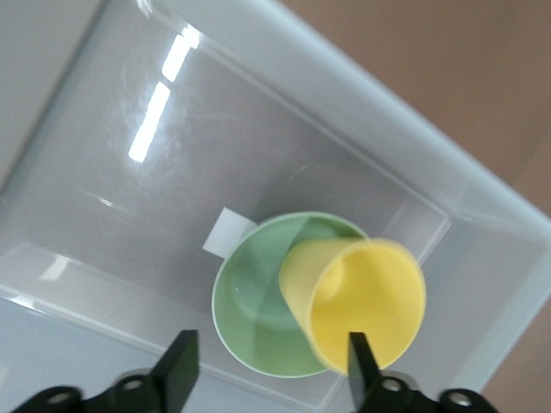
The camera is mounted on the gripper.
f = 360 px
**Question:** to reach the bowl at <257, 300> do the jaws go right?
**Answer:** no

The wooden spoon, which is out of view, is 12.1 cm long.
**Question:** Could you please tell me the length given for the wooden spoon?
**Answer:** 12.1 cm

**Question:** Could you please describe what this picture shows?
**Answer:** A yellow cup rests in a green bowl-like container beside a small white piece, inside a translucent plastic bin, with two black gripper fingers at the bottom edge.

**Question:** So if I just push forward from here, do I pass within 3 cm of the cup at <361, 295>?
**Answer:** no

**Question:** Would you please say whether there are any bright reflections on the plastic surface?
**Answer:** Yes, bright glare at upper left

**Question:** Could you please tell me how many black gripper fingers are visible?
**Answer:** Two

